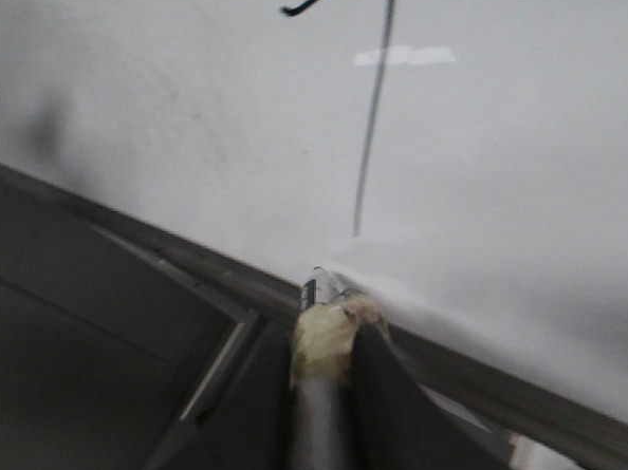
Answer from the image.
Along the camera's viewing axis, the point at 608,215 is 0.136 meters out.
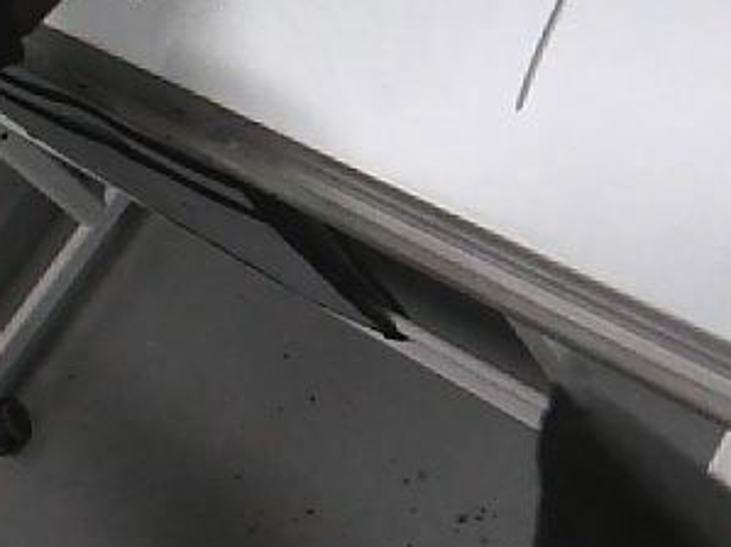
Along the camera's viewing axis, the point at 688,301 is 0.280 meters out.
